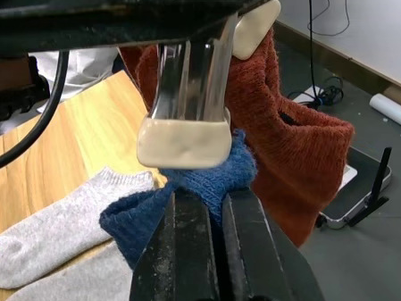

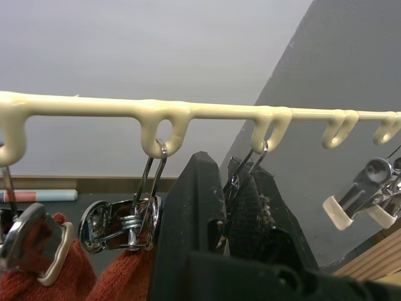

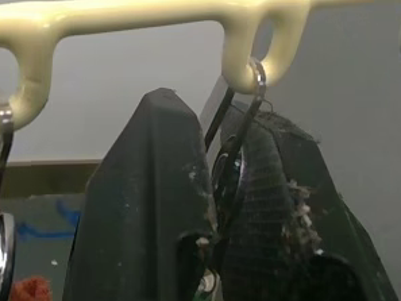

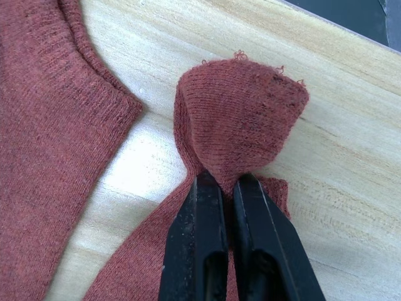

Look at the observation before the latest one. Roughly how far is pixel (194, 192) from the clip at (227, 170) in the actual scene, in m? The vector from pixel (194, 192) to the clip at (227, 170) has a length of 0.021 m.
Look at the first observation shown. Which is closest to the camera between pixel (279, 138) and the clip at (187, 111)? Of pixel (279, 138) and the clip at (187, 111), nearest the camera position is the clip at (187, 111).
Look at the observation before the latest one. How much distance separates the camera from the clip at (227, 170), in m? The estimated depth of the clip at (227, 170) from the camera is 0.089 m.
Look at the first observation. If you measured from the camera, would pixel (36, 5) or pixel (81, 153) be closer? Of the two, pixel (36, 5) and pixel (81, 153), the one nearest the camera is pixel (36, 5).
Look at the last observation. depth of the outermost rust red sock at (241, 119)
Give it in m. The distance between the lens and the outermost rust red sock at (241, 119) is 0.073 m.
